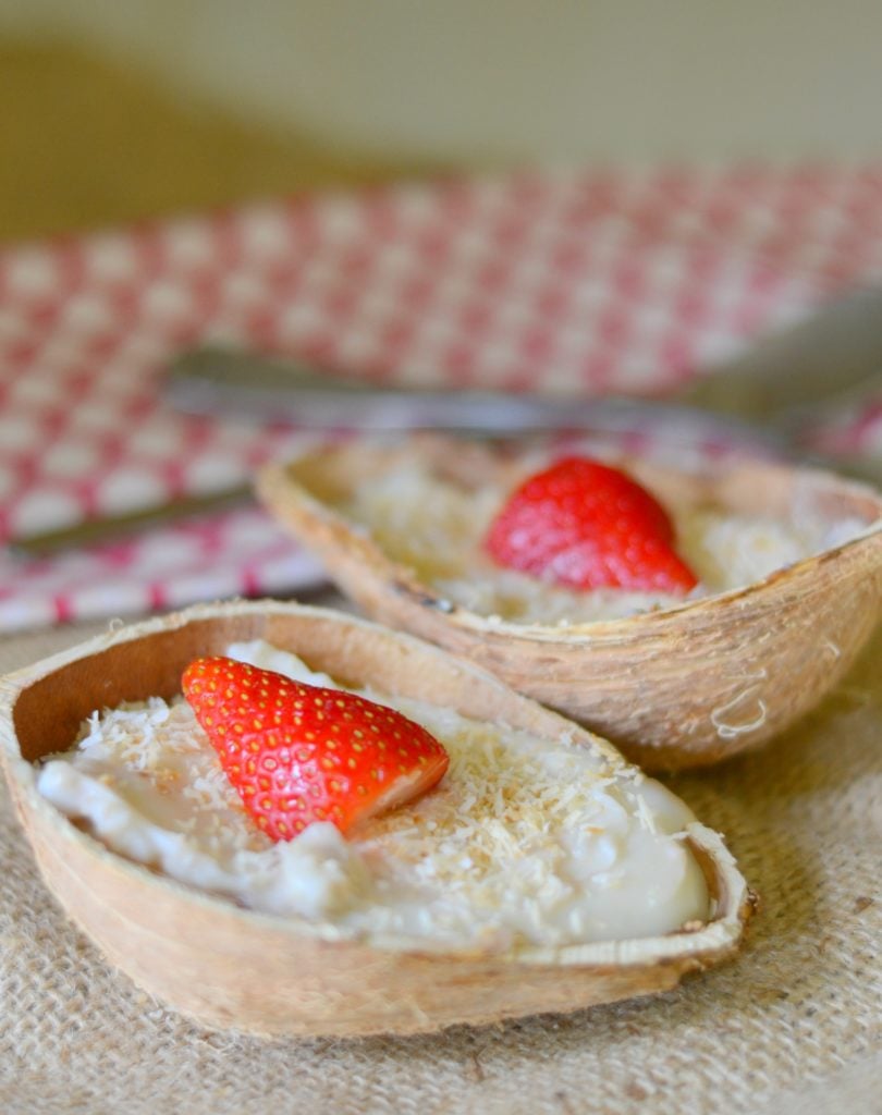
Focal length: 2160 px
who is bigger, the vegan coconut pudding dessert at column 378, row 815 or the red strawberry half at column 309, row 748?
the vegan coconut pudding dessert

